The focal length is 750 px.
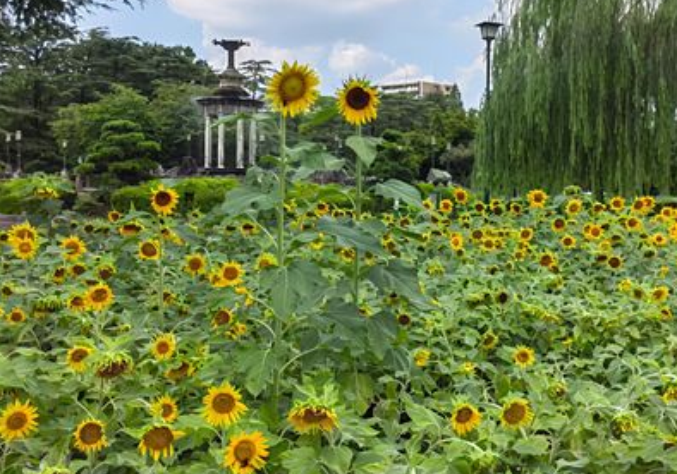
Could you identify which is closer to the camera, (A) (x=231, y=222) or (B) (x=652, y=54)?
(A) (x=231, y=222)

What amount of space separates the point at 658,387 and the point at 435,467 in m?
0.91

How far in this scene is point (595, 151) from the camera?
10042 millimetres

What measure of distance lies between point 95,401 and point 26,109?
143ft

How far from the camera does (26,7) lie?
9.62m

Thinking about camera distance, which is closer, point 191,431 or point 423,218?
point 191,431

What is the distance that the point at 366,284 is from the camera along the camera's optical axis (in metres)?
2.54

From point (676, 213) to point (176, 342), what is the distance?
124 inches

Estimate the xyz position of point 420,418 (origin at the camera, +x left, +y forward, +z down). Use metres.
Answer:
(-0.16, 1.45, 0.35)

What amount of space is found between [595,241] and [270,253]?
1.72 metres

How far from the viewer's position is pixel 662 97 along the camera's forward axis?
9916mm

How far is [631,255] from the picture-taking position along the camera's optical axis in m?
3.45

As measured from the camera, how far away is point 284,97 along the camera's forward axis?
174cm

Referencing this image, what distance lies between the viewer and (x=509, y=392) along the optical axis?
1795 mm

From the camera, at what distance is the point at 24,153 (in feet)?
139

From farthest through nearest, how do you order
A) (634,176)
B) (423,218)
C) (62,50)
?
(62,50) > (634,176) > (423,218)

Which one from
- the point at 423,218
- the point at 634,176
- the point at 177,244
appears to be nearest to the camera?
the point at 177,244

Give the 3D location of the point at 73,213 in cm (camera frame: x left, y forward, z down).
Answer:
(133, 392, -12)

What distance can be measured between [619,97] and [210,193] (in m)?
8.77

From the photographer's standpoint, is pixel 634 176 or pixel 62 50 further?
pixel 62 50

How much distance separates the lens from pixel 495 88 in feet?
34.7

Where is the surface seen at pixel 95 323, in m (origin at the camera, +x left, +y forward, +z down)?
(0.59, 1.88, 0.21)

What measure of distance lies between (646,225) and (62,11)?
8261mm
